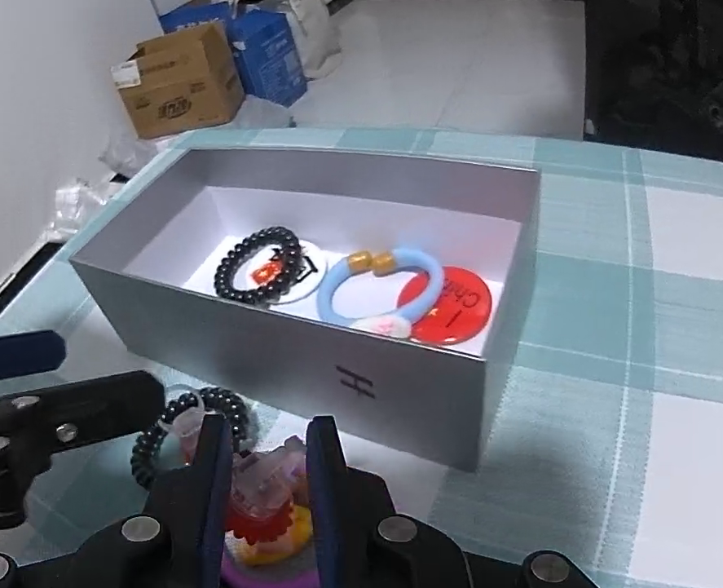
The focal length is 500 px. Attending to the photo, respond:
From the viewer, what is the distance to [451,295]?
0.708 feet

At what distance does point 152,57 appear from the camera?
0.99m

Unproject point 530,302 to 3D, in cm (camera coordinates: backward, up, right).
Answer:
(-21.0, -0.4, 7.4)

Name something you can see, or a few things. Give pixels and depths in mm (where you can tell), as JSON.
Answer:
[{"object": "grey open box", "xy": [340, 379], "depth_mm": 158}, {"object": "black bead bracelet", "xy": [258, 261]}, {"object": "light blue ring", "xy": [381, 285]}, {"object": "purple ring", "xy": [266, 583]}, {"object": "red disc", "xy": [454, 310], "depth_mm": 211}]

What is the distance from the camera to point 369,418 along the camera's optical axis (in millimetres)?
168

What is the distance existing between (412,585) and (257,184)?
218 mm

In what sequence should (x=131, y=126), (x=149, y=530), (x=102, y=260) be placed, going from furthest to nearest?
(x=131, y=126) > (x=102, y=260) > (x=149, y=530)

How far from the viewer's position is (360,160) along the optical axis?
0.21 metres

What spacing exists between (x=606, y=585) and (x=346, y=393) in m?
0.11

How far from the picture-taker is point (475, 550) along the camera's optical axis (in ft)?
0.48

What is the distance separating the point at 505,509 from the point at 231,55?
124.1cm

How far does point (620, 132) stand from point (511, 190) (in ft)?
1.11

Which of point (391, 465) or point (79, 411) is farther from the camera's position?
point (391, 465)

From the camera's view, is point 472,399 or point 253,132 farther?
point 253,132

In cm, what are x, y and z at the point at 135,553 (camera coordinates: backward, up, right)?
(-6.5, -4.1, -3.4)

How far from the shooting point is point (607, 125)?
0.45 m

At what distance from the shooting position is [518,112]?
120.1 cm

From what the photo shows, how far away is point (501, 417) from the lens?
0.589ft
